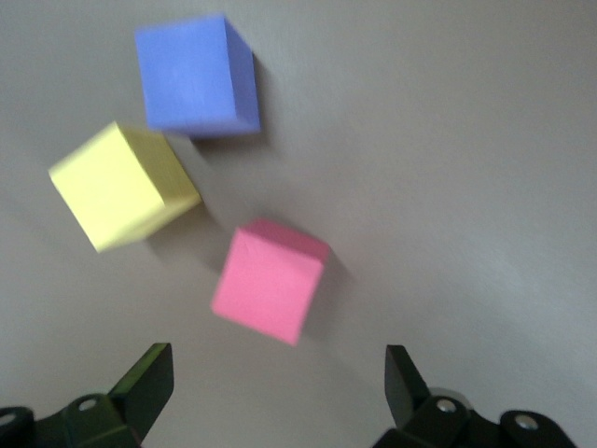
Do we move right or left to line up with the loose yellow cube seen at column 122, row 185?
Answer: Should be left.
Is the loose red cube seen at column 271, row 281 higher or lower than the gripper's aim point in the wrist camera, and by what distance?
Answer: Move 2.1 cm up.
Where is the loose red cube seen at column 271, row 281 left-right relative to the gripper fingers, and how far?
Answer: 0.9 cm left to line up with the loose red cube seen at column 271, row 281.
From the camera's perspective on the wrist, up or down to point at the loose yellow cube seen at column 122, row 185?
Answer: The answer is up.
